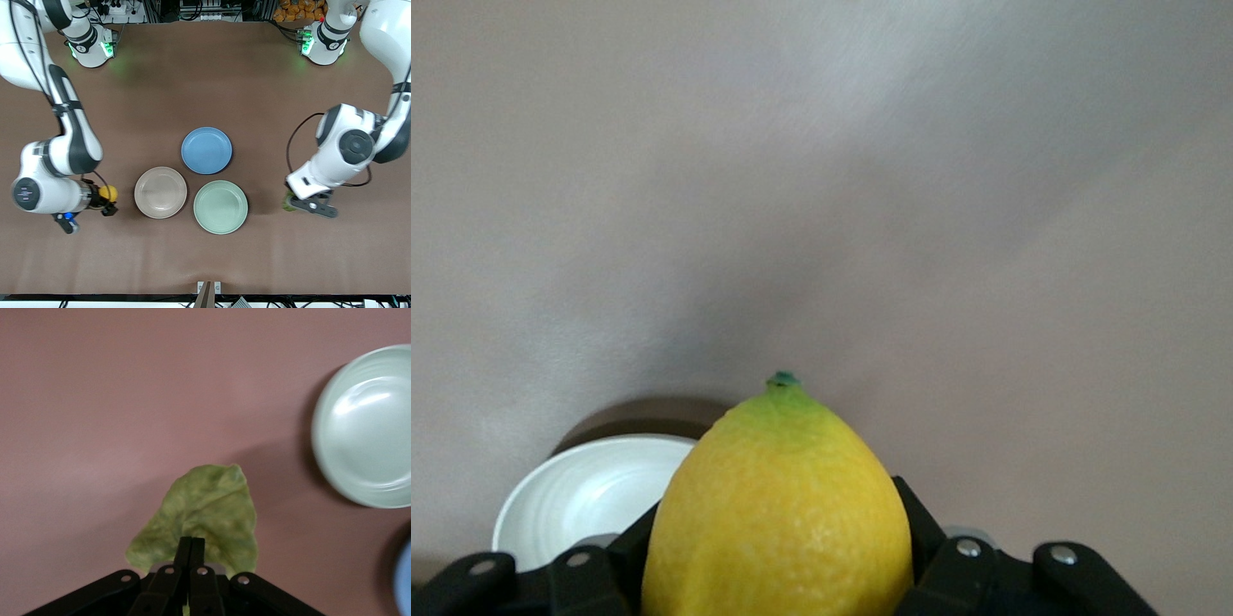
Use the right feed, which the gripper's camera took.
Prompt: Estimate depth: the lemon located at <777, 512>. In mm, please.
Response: 111 millimetres

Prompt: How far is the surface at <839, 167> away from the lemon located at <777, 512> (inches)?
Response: 6.9 inches

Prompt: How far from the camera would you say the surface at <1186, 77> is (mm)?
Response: 231 millimetres

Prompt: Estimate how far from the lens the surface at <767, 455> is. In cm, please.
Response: 12.2 centimetres

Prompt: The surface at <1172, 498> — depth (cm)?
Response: 30.8 centimetres

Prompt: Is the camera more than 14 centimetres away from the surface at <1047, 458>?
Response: Yes

